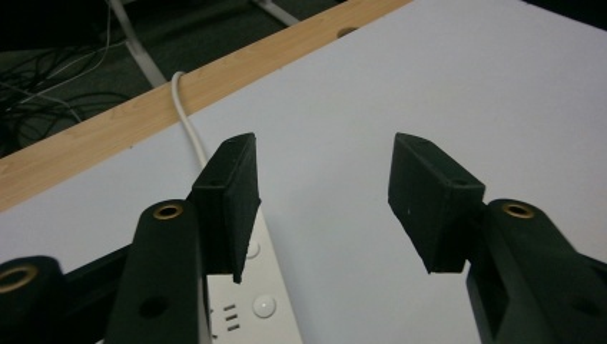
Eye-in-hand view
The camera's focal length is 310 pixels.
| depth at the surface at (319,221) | 27.5 cm |
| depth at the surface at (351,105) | 36.1 cm |
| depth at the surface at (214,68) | 42.8 cm |
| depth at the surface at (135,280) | 5.6 cm |
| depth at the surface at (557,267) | 5.8 cm |
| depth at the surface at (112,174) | 30.3 cm |
